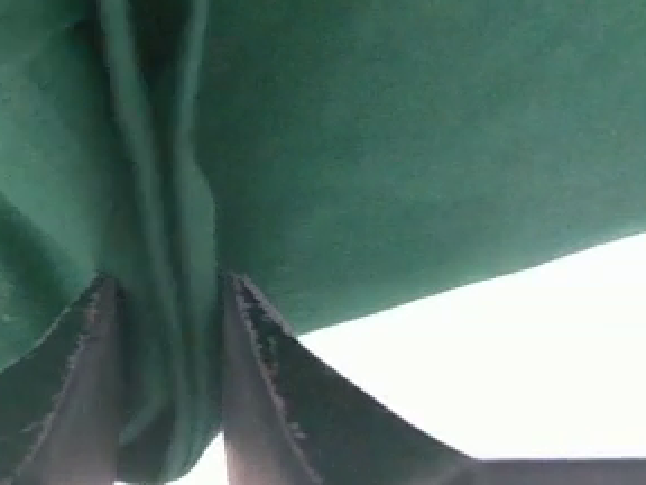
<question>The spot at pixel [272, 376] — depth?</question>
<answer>The spot at pixel [272, 376] appears at a camera distance of 10.1 cm.</answer>
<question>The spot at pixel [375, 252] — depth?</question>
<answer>The spot at pixel [375, 252] appears at a camera distance of 16.2 cm.</answer>
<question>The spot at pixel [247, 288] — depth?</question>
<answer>The spot at pixel [247, 288] appears at a camera distance of 13.8 cm.</answer>
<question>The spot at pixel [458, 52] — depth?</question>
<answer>The spot at pixel [458, 52] appears at a camera distance of 15.0 cm.</answer>
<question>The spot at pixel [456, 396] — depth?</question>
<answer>The spot at pixel [456, 396] appears at a camera distance of 19.8 cm.</answer>
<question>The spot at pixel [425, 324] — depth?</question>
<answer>The spot at pixel [425, 324] appears at a camera distance of 19.1 cm.</answer>
